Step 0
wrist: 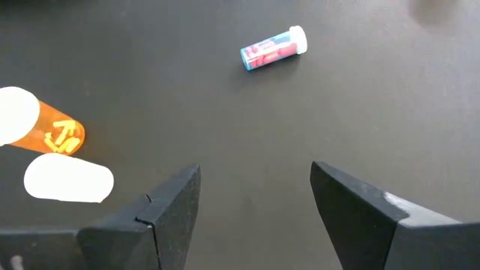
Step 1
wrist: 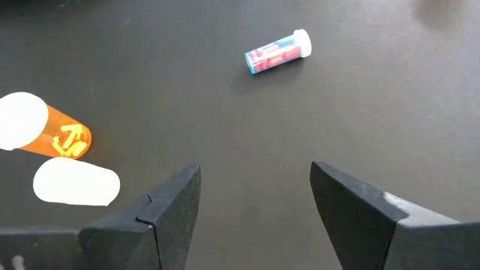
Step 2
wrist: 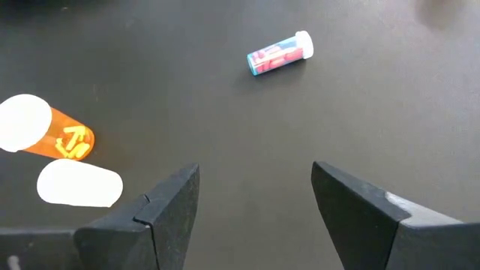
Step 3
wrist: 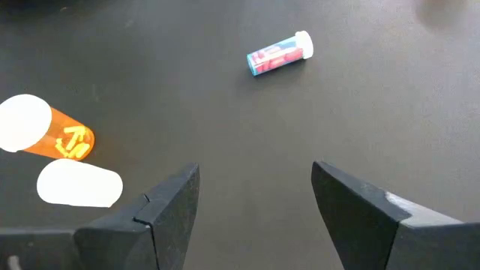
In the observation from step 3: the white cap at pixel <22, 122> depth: 18.9 cm.
